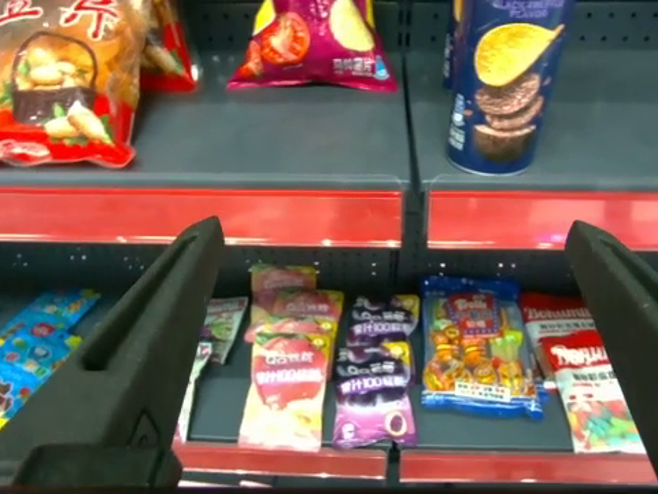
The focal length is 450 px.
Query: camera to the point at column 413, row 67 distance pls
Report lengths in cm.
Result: I'd estimate 48.6 cm.
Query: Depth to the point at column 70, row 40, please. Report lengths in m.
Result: Around 0.367 m.
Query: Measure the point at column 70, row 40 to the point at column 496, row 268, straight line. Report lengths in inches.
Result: The distance is about 24.8 in.
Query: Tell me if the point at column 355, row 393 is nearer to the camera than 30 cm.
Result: nope
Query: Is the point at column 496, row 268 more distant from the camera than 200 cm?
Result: nope
